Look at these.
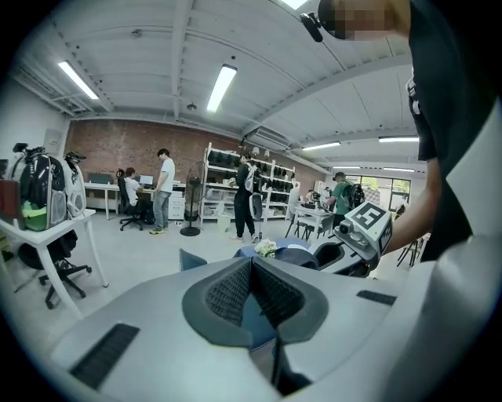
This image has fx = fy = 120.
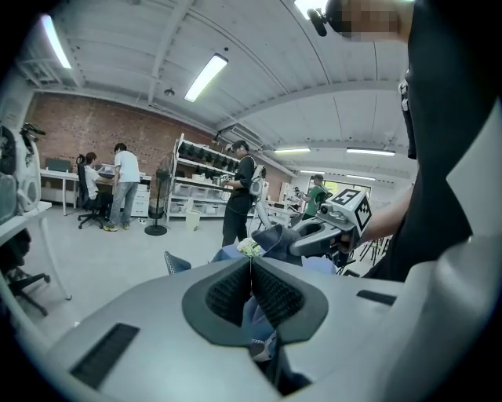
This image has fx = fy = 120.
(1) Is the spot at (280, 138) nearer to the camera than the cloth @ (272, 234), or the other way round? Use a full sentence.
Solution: Between the cloth @ (272, 234) and the spot at (280, 138), the one closer to the camera is the cloth @ (272, 234).
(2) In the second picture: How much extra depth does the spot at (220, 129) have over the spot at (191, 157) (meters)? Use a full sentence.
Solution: Subtracting the depth of the spot at (191, 157) from that of the spot at (220, 129) gives 0.60 meters.
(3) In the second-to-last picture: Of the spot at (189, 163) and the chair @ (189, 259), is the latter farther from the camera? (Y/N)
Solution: N.
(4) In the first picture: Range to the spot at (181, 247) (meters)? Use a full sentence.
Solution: In camera coordinates, the spot at (181, 247) has a depth of 1.73 meters.
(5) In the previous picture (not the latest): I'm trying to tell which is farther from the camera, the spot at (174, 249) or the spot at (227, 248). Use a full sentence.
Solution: Given the spot at (174, 249) and the spot at (227, 248), the farther one from the lens is the spot at (227, 248).
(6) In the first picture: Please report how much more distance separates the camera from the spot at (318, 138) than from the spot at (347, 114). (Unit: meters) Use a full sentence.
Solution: Along the optical axis, the spot at (318, 138) is offset behind the spot at (347, 114) by 1.42 meters.
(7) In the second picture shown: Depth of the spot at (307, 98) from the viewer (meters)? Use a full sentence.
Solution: Measured from the camera, the spot at (307, 98) is 1.57 meters away.
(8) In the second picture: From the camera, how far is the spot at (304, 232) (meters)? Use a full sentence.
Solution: The z-distance from the camera to the spot at (304, 232) is 0.24 meters.
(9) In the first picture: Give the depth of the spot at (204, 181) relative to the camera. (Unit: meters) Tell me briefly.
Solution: The depth at the spot at (204, 181) is 2.80 meters.
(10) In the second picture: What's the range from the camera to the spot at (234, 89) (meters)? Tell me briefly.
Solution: The depth at the spot at (234, 89) is 1.86 meters.
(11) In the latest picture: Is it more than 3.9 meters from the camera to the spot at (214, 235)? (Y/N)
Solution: N.
